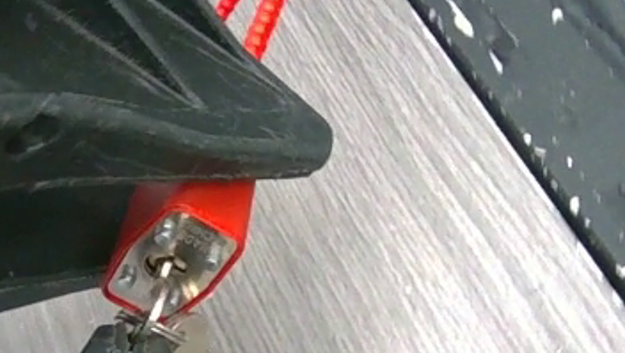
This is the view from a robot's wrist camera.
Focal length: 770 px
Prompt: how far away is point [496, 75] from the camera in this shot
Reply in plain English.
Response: The z-distance from the camera to point [496, 75] is 32.5 cm.

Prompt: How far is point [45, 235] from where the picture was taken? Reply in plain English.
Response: The range from the camera to point [45, 235] is 15.2 cm.

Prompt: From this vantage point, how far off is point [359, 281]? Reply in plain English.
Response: In this image, the depth of point [359, 281] is roughly 30.0 cm.

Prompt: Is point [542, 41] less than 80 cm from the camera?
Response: Yep.

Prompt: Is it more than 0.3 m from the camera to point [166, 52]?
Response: Nope.

